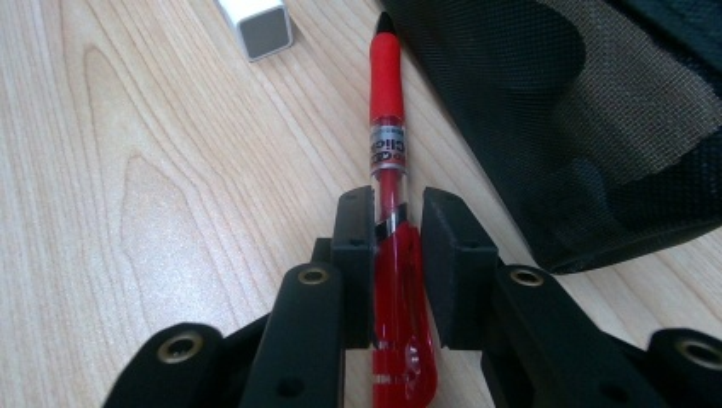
Measured in 3D, the distance from the spot at pixel column 644, row 308 to the red pen @ column 385, row 128 is 4 inches.
The actual distance between the spot at pixel column 521, row 318 and the spot at pixel column 89, row 102 is close to 6 inches.
Of the spot at pixel column 521, row 318 and the spot at pixel column 201, row 242, the one farther from the camera is the spot at pixel column 201, row 242.
Seen from the camera, the spot at pixel column 196, row 19 lies at a depth of 6 inches.
